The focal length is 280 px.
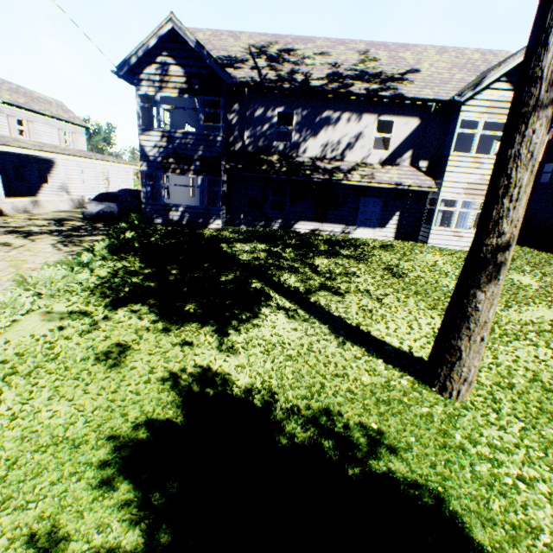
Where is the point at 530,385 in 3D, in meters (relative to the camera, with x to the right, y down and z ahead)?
(5.07, 2.18, 5.51)

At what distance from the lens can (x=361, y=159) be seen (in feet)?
47.2

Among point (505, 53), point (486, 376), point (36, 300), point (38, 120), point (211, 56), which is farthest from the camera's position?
point (38, 120)

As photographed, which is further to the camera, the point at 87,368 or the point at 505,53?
the point at 505,53

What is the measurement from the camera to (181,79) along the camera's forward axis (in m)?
12.7

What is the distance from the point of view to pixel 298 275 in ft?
30.6

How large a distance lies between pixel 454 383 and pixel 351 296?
375cm

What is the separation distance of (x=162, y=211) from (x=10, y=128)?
19.3 meters

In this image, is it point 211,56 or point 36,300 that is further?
point 211,56

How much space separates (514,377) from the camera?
5.73 meters

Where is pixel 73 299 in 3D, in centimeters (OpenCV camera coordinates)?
(-529, 59, 718)

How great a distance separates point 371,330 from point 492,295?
9.06 ft

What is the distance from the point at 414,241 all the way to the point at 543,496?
12.9 metres

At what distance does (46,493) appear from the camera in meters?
3.22

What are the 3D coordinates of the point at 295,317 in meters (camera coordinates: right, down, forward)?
(0.47, 1.05, 7.05)

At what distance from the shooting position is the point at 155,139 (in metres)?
13.6

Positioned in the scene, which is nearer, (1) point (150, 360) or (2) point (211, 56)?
(1) point (150, 360)

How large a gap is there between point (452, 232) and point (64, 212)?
2440cm

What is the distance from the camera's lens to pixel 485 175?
43.6ft

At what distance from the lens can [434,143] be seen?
1400 cm

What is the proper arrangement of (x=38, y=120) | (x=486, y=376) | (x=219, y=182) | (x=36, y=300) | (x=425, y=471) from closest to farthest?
(x=425, y=471), (x=486, y=376), (x=36, y=300), (x=219, y=182), (x=38, y=120)

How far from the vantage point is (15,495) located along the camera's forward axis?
3.21m

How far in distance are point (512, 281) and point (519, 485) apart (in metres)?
9.49
